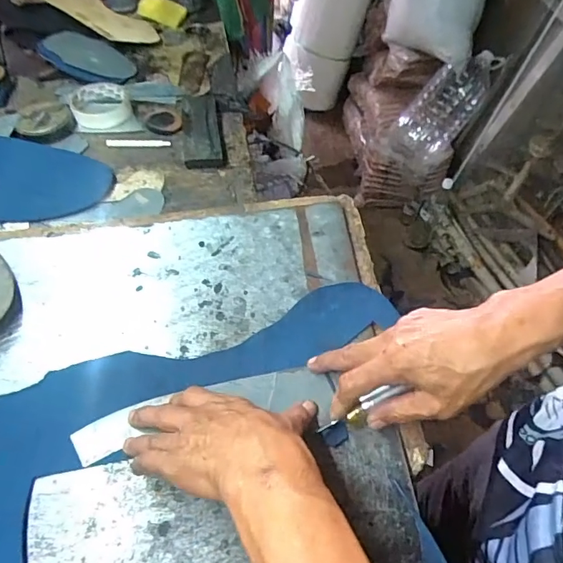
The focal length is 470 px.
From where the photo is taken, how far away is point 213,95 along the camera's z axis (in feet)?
2.515

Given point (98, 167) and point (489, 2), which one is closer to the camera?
point (98, 167)

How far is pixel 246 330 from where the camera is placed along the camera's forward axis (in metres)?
0.467

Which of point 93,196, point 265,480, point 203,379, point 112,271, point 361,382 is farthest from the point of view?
point 93,196

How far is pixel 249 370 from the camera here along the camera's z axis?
438 millimetres

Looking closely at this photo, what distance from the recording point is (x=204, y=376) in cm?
43.6

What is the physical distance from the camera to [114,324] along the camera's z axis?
0.472 m

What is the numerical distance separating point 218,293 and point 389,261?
129.9 centimetres

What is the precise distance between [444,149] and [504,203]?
280mm

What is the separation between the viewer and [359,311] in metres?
0.466

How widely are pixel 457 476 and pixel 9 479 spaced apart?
52.9cm

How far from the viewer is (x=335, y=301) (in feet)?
1.555

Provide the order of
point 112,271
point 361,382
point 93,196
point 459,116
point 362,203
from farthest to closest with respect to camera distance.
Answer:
point 362,203 > point 459,116 > point 93,196 > point 112,271 > point 361,382

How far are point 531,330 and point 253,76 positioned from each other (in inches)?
35.93

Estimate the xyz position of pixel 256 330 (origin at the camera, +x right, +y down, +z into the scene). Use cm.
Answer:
(-2.4, 4.8, 46.8)

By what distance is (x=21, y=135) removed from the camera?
25.79 inches

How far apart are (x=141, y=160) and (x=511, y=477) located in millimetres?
584

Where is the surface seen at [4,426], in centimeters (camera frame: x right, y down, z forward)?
(-23.7, 12.4, 40.5)

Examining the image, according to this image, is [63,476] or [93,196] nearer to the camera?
[63,476]

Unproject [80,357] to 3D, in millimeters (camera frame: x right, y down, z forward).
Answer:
(-191, 73, 451)

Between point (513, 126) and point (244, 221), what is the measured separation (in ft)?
4.920

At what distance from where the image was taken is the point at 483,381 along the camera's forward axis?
0.333 m

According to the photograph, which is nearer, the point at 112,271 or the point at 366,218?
the point at 112,271
